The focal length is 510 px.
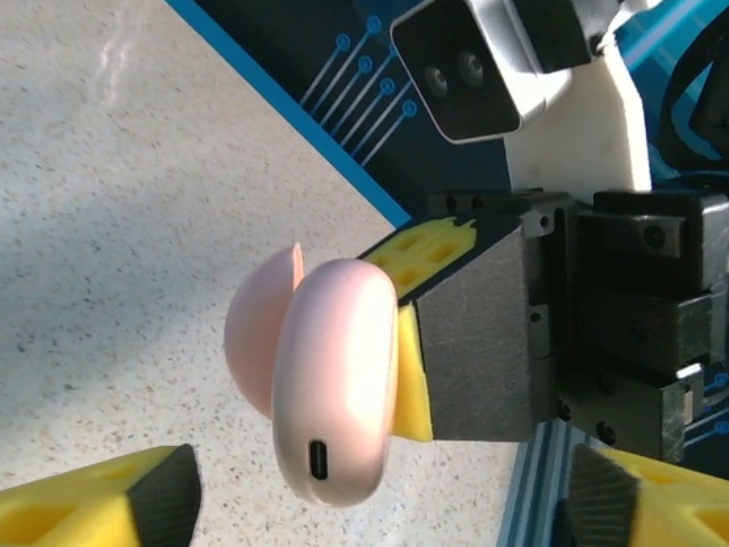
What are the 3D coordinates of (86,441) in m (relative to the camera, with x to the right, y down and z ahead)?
(-0.143, 0.086, 0.262)

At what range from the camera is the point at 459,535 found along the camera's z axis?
0.367 metres

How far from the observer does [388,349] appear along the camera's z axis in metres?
0.091

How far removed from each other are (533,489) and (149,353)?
0.346 m

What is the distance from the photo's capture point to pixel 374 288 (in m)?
0.095

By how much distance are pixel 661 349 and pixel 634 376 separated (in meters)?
0.010

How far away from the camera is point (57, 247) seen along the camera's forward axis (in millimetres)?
321

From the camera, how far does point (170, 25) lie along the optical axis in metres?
0.570

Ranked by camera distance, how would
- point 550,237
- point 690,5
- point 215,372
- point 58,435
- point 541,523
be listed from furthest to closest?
1. point 690,5
2. point 541,523
3. point 215,372
4. point 58,435
5. point 550,237

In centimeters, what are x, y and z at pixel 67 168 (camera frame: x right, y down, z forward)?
(-20.8, -7.3, 36.4)

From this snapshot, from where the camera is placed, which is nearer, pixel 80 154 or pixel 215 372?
pixel 215 372

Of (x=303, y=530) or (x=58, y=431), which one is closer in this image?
(x=58, y=431)

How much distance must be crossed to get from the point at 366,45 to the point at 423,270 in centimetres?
53.5

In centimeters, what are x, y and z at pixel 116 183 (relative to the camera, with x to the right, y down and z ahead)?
(-18.3, -6.6, 38.2)

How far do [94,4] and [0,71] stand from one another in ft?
0.556

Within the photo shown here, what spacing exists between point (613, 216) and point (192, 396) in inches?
10.38

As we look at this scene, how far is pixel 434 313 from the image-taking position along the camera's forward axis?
0.117 metres

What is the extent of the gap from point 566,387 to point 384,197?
50.8cm

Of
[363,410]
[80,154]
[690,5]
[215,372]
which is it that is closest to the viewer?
[363,410]

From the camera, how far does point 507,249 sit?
0.403 ft

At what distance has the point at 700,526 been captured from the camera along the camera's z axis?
63 millimetres

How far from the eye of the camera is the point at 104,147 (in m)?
0.397
